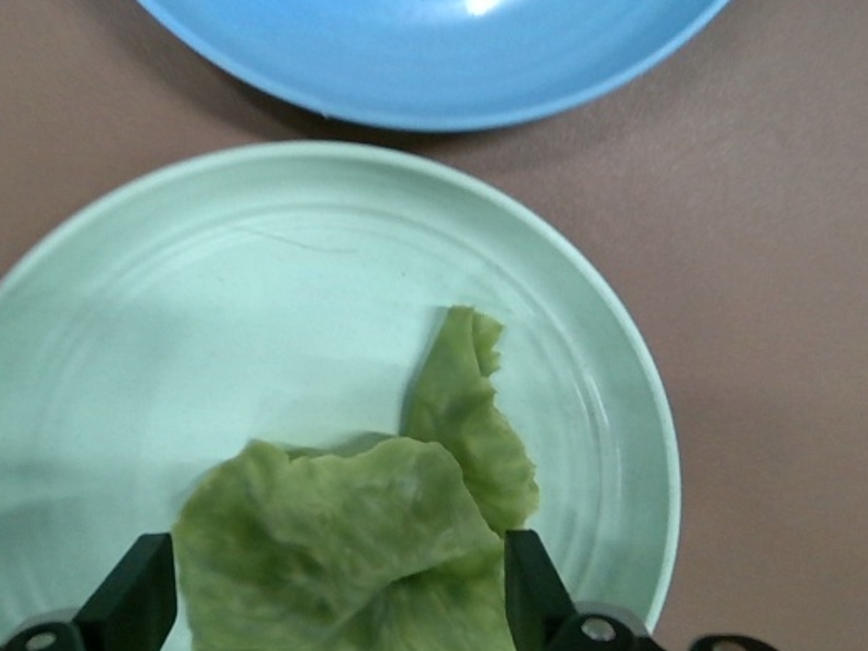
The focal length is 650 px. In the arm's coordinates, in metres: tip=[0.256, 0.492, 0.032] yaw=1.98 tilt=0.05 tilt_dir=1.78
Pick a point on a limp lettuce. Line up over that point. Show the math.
Limp lettuce: at (339, 576)
Going straight down, the gripper lands at: (341, 503)
Offset right in the image: about -0.001 m
Offset up in the image: about -0.022 m
Image right, in the arm's axes = (cos(yaw), sin(yaw)) = (cos(1.98), sin(1.98)) = (-0.398, 0.917)
Image up, in the arm's axes = (-sin(yaw), cos(yaw)) = (-0.917, -0.398)
Move = offset right * image right + offset up * image up = -0.001 * (-0.398, 0.917) + (-0.022) * (-0.917, -0.398) = (0.021, 0.008) m
Target = tip + move = (0.256, 0.492) + (0.021, 0.008) = (0.277, 0.500) m
Distance to move = sqrt(0.021^2 + 0.008^2) = 0.022 m
Lined up before the move (within 0.02 m)? 0.022 >= 0.02, so no
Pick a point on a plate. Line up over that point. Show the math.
Plate: at (257, 291)
Going straight down, the gripper lands at: (341, 503)
Offset right in the image: about -0.024 m
Offset up in the image: about 0.061 m
Image right, in the arm's axes = (cos(yaw), sin(yaw)) = (cos(1.98), sin(1.98)) = (-0.398, 0.917)
Image up, in the arm's axes = (-sin(yaw), cos(yaw)) = (-0.917, -0.398)
Move = offset right * image right + offset up * image up = -0.024 * (-0.398, 0.917) + 0.061 * (-0.917, -0.398) = (-0.046, -0.046) m
Target = tip + move = (0.256, 0.492) + (-0.046, -0.046) = (0.210, 0.446) m
Distance to move = sqrt((-0.046)^2 + (-0.046)^2) = 0.065 m
Lined up before the move (within 0.02 m)? 0.065 >= 0.02, so no
